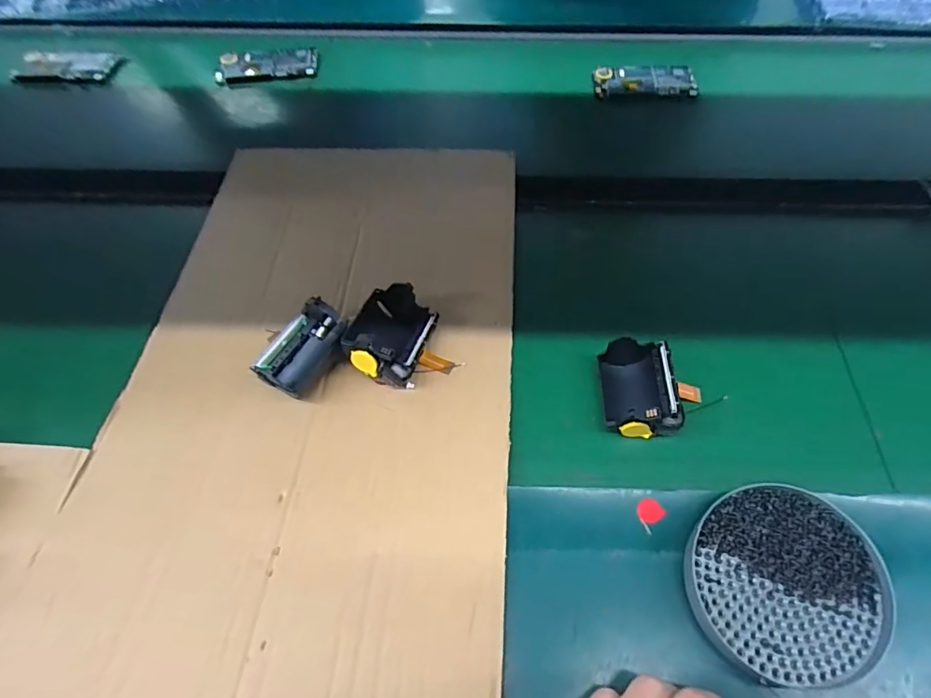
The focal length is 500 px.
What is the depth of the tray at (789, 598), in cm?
30.8
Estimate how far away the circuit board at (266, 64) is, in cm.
62.4
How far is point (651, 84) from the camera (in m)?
0.618
